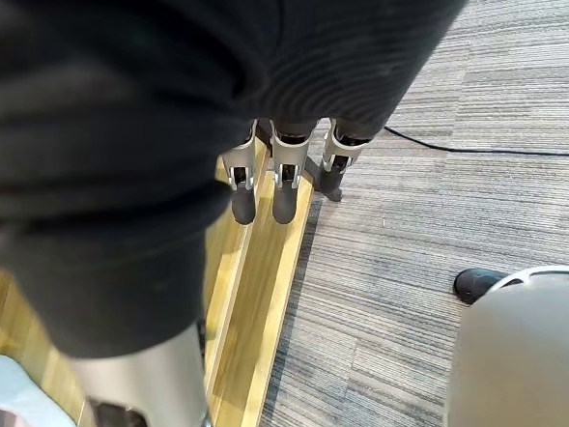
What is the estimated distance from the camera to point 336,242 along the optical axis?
24.72 inches

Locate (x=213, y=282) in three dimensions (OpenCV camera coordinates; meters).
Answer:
(-0.103, 0.099, 0.409)

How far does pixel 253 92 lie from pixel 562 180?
0.60 meters

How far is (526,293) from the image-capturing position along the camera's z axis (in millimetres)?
149

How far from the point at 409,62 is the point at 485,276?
53.0cm

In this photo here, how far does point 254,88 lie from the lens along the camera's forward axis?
2.53 inches

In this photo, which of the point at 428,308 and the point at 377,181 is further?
the point at 377,181

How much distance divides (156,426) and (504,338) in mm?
156

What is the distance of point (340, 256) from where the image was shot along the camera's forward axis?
24.33 inches

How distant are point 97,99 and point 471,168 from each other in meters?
0.62

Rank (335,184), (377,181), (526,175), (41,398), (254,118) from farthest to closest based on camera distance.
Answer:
(377,181) > (526,175) > (41,398) > (335,184) > (254,118)

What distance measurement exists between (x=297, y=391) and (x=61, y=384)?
45.8 centimetres

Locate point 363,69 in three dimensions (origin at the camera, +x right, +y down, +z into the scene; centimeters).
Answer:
(1.7, -3.1, 6.6)

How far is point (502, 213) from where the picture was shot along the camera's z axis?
0.51 m

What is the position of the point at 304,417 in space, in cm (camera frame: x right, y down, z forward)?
(4.1, 41.6, 57.8)

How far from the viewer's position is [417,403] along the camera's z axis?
19.75 inches

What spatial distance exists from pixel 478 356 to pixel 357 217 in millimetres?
481

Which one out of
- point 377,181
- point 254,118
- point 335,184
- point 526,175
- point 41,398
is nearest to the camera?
point 254,118

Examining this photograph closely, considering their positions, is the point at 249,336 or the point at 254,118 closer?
the point at 254,118

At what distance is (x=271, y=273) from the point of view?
0.57 meters

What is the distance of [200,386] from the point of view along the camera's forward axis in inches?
2.64

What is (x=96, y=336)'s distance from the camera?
0.163ft

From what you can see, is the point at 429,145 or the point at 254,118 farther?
the point at 429,145
